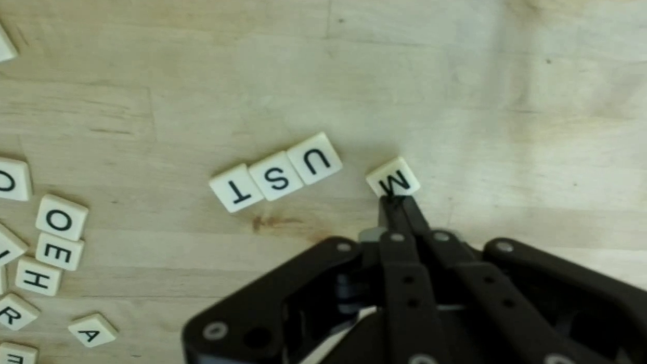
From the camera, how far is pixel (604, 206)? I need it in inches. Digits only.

7.3

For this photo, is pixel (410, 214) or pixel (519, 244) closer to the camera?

pixel (519, 244)

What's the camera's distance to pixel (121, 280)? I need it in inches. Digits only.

7.8

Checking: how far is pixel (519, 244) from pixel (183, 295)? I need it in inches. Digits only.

6.5

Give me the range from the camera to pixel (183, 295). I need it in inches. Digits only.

8.1

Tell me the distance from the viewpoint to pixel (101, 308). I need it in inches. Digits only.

8.2

